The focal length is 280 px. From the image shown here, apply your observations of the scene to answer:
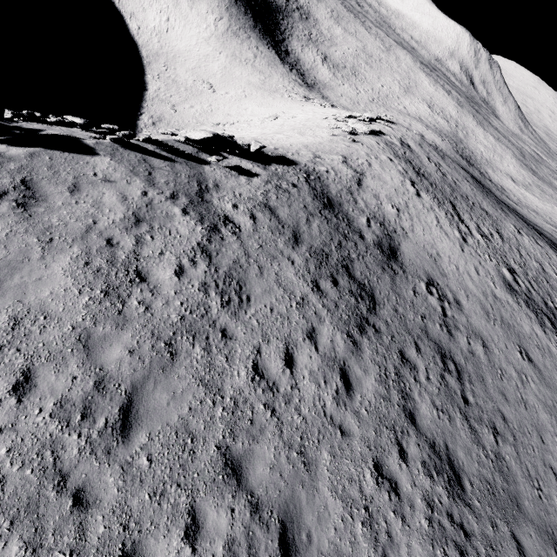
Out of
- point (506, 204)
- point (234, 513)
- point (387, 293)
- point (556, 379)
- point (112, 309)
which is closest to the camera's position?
point (234, 513)

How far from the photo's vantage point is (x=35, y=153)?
8555 mm

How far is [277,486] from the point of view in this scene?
19.9 feet

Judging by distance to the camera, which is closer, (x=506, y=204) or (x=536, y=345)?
(x=536, y=345)

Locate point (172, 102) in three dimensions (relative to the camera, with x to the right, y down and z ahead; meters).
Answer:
(-18.79, -31.32, 49.50)

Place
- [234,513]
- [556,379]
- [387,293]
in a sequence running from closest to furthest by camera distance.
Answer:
[234,513]
[387,293]
[556,379]

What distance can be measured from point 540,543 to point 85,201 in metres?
16.8

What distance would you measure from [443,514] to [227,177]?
45.8 ft

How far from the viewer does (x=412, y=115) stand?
7612 centimetres

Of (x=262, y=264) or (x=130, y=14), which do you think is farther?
(x=130, y=14)

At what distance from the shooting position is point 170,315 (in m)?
7.27

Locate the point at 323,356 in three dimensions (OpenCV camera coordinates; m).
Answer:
(1.39, 2.42, 8.65)

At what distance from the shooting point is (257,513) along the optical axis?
222 inches

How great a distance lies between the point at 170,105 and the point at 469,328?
55323mm

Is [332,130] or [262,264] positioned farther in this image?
[332,130]

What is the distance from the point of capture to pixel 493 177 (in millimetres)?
68312

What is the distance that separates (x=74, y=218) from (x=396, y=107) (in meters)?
91.2

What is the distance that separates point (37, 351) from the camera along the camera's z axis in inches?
221

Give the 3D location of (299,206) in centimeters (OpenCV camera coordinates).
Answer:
(99, -334, 1297)

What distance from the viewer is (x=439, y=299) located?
13.6 meters

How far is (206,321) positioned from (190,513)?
403 centimetres

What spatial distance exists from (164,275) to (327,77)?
87.7m

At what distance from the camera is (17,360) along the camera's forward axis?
5.40m
